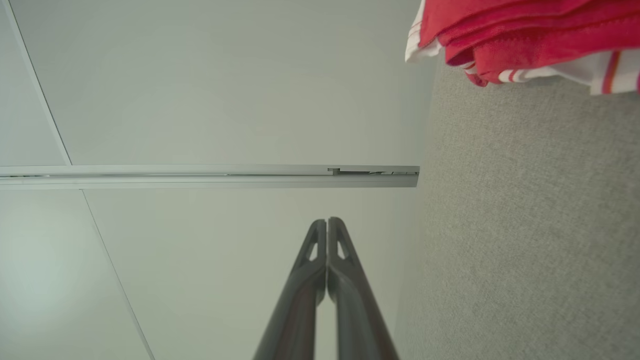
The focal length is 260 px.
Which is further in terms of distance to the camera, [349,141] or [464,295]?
[349,141]

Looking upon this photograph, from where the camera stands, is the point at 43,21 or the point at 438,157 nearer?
the point at 438,157

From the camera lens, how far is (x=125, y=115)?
69.6 cm

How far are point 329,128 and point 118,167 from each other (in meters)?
0.608

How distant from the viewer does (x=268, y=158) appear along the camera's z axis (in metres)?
0.727

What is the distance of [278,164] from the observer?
0.732 meters

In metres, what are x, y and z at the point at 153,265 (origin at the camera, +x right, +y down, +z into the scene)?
(-0.557, 0.286, 0.843)

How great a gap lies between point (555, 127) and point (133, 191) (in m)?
0.927

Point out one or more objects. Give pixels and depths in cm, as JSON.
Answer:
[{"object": "garment", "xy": [539, 33], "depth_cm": 12.1}]

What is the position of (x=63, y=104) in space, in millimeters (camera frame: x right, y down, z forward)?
(-683, -202, 687)

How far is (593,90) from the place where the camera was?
127mm

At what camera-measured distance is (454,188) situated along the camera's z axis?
286 mm

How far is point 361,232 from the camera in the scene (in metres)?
0.795

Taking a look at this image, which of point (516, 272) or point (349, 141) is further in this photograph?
point (349, 141)

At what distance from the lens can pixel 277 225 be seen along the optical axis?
31.18 inches

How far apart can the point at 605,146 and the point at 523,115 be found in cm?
6.7

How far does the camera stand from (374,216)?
0.778 metres

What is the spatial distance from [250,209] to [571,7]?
0.757m
